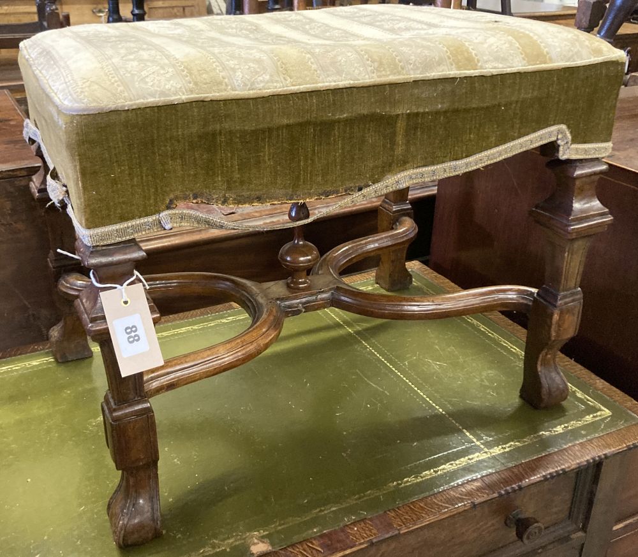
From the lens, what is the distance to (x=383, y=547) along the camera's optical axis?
2.54ft

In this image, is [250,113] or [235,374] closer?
[250,113]

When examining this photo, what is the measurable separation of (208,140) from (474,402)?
0.61 meters

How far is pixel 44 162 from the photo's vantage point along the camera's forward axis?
0.93 m

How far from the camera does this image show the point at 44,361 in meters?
1.08

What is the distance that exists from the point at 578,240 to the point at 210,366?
0.49m

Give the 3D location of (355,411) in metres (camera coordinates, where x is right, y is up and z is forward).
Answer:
(0.05, -0.20, 0.98)

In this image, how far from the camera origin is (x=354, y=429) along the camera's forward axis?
94 cm

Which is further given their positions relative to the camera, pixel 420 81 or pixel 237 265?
pixel 237 265

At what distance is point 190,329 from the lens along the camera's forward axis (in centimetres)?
118

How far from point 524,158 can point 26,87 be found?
81 cm

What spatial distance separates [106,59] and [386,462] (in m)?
0.60

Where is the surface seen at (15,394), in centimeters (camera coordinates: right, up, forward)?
(-46, -18, 101)

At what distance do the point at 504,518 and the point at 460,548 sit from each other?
71 mm

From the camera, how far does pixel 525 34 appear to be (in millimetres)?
735

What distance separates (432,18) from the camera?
0.86 metres

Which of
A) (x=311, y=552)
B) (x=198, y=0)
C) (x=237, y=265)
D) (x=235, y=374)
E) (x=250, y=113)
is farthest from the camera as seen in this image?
(x=198, y=0)

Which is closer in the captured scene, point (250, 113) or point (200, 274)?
point (250, 113)

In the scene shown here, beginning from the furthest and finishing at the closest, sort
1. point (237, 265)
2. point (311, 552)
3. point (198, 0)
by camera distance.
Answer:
point (198, 0) → point (237, 265) → point (311, 552)

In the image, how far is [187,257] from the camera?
4.29 feet

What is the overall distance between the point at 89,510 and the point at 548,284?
66 cm

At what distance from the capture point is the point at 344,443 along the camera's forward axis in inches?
36.0

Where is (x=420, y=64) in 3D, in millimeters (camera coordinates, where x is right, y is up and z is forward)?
(103, 217, 668)
